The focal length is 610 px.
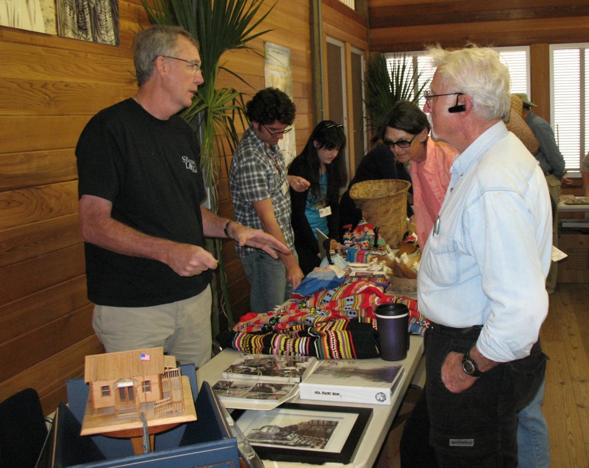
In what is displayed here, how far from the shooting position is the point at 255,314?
223 centimetres

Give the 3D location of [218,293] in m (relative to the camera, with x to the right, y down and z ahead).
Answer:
(-0.48, 0.38, 3.85)

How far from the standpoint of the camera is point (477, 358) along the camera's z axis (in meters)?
1.40

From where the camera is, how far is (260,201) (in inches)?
111

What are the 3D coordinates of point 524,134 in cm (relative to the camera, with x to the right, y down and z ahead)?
(191, -82, 506)

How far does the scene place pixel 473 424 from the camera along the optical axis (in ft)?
4.90

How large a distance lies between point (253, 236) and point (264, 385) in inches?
21.9

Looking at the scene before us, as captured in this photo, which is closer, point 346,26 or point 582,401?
point 582,401

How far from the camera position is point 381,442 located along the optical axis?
1.41m

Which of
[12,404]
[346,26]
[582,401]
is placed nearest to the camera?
[12,404]

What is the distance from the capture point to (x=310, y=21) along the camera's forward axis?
5.75m

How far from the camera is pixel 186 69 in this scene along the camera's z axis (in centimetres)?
203

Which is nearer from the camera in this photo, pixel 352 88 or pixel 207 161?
pixel 207 161

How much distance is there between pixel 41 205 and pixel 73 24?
0.75 meters

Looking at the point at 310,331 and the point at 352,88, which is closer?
the point at 310,331

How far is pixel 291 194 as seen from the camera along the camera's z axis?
338 centimetres

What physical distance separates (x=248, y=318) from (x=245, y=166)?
900mm

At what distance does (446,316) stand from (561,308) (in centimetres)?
430

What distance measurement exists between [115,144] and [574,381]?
3147 mm

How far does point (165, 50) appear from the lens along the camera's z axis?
6.53 feet

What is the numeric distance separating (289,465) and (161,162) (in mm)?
1086

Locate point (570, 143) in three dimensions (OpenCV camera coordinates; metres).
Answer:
(3.47, -1.13, 7.62)

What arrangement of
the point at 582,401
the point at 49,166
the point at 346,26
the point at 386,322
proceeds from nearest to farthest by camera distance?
the point at 386,322 < the point at 49,166 < the point at 582,401 < the point at 346,26
